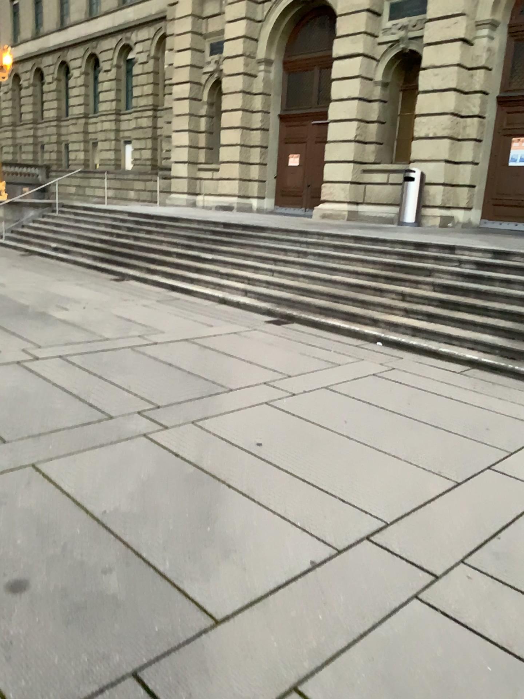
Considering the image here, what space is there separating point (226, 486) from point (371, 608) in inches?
46.1

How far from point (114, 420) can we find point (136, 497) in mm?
1146

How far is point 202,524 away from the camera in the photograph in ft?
9.47

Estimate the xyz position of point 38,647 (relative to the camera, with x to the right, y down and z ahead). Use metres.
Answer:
(-0.78, 1.07, 2.03)

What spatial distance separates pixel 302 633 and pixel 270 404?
2.63 meters

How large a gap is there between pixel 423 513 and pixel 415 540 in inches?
11.8

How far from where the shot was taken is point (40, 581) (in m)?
2.38

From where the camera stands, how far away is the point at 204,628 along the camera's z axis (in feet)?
7.19

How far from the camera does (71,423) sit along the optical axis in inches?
159

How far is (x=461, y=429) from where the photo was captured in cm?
444

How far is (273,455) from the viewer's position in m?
3.75

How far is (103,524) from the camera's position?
2.82m

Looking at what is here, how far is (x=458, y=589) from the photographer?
2514mm

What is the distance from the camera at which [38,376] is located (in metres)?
4.89

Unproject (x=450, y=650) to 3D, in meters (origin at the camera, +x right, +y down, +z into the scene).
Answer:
(0.70, 1.14, 2.15)

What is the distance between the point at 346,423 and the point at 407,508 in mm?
1278

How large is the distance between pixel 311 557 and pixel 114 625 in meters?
0.94

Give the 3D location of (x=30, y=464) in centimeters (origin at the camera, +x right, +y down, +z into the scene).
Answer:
(-136, 72, 340)
